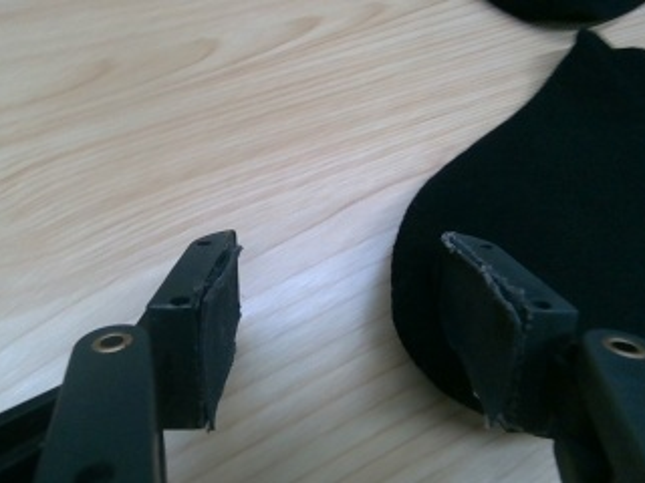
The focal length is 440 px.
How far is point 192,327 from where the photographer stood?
0.223 ft

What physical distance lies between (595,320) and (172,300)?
0.101m

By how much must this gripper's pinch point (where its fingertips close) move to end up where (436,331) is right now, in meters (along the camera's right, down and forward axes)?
(0.023, 0.013, -0.013)

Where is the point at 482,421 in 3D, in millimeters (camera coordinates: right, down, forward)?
(39, 45, 110)

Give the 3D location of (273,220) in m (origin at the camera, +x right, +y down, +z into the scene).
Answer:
(-0.016, -0.007, 0.135)

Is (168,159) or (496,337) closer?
(496,337)

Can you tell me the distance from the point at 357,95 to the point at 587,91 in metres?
0.097

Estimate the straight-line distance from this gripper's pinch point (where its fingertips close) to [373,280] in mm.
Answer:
17

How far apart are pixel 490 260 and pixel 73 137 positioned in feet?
0.441

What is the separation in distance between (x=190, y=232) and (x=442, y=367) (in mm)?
79

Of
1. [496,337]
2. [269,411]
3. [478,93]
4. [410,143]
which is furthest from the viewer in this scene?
[478,93]

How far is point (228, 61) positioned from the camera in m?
0.174

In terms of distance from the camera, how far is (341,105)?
16.9 centimetres

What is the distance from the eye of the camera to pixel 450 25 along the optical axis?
0.688 ft

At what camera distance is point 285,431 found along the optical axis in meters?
0.103

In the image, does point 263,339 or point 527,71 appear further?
point 527,71

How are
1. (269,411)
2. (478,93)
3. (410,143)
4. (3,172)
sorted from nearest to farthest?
(269,411) < (3,172) < (410,143) < (478,93)

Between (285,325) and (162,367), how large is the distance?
0.051m

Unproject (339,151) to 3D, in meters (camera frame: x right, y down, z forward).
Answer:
(0.006, -0.032, 0.155)

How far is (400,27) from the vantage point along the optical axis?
20.4 cm

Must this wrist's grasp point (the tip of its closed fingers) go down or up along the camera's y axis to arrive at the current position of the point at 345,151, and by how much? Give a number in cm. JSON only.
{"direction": "up", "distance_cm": 3.9}

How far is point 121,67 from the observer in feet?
0.538

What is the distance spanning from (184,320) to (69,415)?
0.070ft

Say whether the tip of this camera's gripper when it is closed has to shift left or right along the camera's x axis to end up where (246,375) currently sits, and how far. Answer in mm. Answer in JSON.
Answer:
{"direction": "left", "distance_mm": 22}

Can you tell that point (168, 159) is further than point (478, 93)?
No

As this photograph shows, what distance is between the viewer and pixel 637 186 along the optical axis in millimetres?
154

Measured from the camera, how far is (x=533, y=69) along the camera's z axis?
0.650 ft
